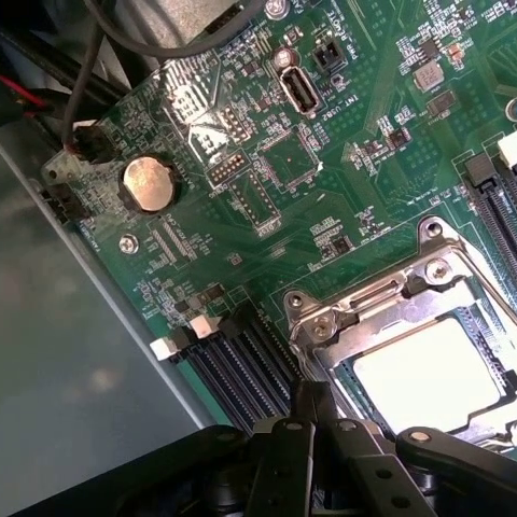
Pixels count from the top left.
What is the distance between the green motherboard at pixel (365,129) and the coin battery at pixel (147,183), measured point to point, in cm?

about 8.0 centimetres

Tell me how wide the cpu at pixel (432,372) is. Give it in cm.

about 4.2 centimetres

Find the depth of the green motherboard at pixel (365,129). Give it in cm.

about 14.0 centimetres

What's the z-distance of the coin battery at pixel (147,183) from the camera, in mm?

about 155 millimetres

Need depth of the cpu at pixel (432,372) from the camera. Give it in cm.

about 15.3 centimetres

